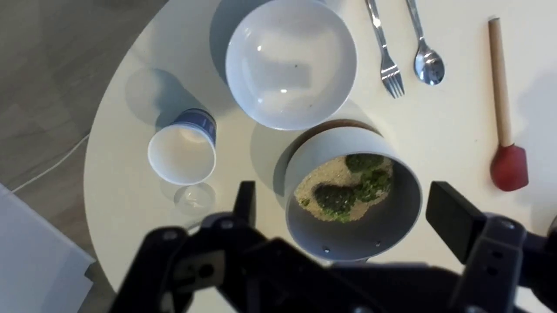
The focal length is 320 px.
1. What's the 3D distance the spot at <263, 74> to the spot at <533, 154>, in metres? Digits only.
0.508
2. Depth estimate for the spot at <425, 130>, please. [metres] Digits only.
0.545
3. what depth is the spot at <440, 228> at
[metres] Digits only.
0.147
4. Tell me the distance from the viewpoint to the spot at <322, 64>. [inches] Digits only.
18.6
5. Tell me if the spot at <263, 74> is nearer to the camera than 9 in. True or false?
False
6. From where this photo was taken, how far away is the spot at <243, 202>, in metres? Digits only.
0.133
